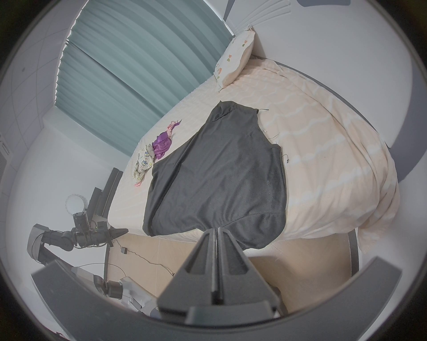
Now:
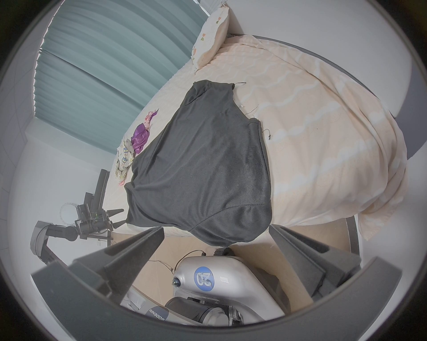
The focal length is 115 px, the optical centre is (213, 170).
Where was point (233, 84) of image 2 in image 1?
[257, 110]
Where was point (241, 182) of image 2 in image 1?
[262, 195]
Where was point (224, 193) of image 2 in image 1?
[247, 203]
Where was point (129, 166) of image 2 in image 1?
[148, 170]
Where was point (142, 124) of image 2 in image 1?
[165, 133]
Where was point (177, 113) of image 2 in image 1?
[203, 128]
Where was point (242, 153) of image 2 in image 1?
[264, 172]
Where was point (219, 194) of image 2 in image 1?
[243, 203]
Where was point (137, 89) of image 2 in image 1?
[158, 96]
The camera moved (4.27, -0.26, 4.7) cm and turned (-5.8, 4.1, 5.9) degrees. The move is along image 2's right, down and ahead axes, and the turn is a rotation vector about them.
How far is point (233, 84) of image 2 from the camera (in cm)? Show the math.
Same point in image 1: (257, 110)
Lens distortion: too large to triangulate
Estimated depth ≈ 27.4 cm
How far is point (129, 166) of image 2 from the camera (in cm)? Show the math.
Same point in image 1: (148, 170)
Lens distortion: too large to triangulate
Estimated depth ≈ 66.2 cm
